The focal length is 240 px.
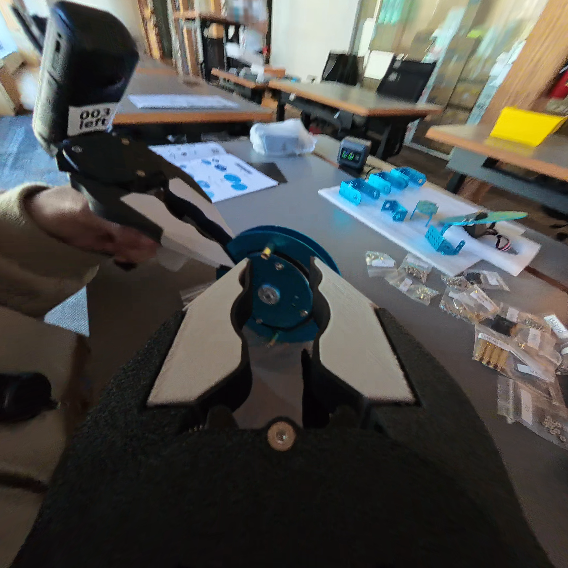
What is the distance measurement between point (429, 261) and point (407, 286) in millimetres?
82

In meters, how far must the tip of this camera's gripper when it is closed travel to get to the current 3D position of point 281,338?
0.11

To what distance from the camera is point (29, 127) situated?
288.5 cm

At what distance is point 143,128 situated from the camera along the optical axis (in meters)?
0.93

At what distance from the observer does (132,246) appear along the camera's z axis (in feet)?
0.73

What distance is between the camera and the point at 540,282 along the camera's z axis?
0.36m

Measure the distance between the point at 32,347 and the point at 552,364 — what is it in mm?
498

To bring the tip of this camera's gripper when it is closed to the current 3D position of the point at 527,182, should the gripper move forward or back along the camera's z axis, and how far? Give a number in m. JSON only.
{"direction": "forward", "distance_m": 0.795}

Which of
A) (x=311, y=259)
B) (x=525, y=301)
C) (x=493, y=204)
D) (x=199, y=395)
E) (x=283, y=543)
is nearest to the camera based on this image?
(x=283, y=543)

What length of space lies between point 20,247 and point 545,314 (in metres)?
0.59

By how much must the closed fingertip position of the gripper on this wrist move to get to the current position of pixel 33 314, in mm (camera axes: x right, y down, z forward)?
(-249, 45, 85)

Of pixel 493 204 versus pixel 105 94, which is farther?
pixel 493 204

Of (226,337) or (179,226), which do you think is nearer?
(226,337)

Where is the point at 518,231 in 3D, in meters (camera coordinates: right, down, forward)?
(0.464, -0.103, 0.472)

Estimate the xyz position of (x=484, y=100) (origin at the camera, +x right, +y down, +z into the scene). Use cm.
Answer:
(260.9, -239.0, 309.8)

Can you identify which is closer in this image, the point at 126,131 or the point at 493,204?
the point at 126,131

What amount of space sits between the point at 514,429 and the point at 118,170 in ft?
1.32

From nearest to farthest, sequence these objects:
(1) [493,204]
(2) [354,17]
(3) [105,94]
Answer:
(3) [105,94] → (1) [493,204] → (2) [354,17]

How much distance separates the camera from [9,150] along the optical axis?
2386mm

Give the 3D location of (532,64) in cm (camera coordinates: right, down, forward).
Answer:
(171.7, -151.3, 164.4)

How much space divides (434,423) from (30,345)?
28.2cm

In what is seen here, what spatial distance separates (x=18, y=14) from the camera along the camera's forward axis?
1798 millimetres

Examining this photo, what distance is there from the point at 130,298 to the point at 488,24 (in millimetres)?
4856

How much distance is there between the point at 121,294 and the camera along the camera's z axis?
280 mm

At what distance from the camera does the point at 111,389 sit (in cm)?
6.5

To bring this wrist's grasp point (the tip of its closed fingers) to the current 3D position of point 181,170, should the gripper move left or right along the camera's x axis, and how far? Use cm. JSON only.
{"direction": "left", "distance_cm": 10.1}

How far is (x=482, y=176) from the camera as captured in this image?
1.04m
